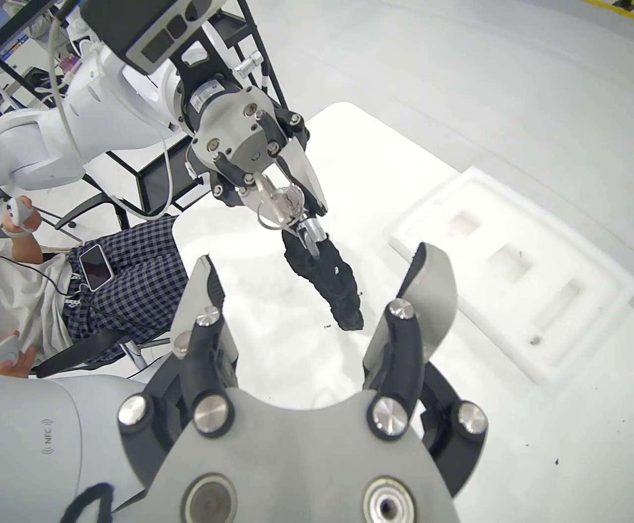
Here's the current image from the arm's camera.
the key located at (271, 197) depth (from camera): 157 mm
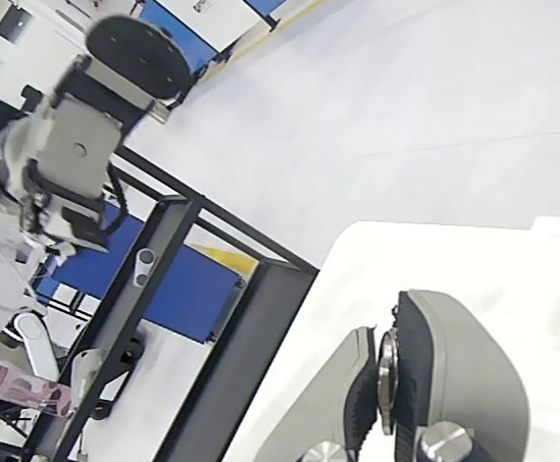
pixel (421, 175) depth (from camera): 1834 mm
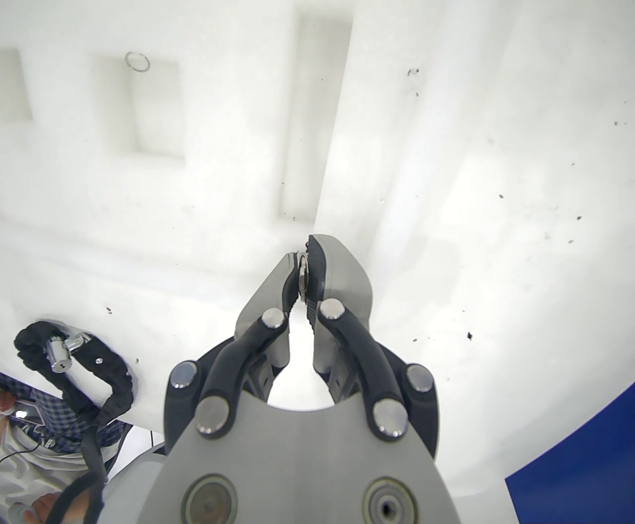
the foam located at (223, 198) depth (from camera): 144 mm
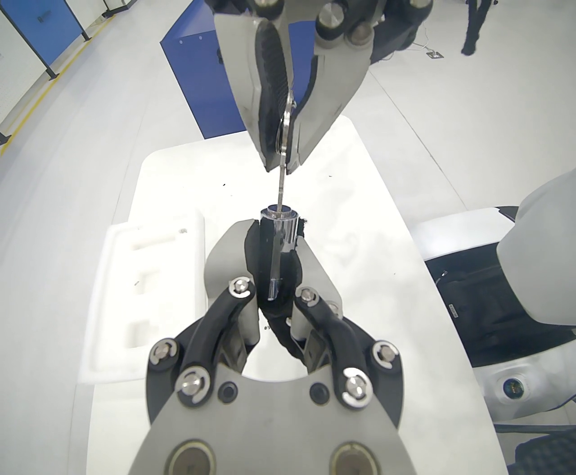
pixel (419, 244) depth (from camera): 666 mm
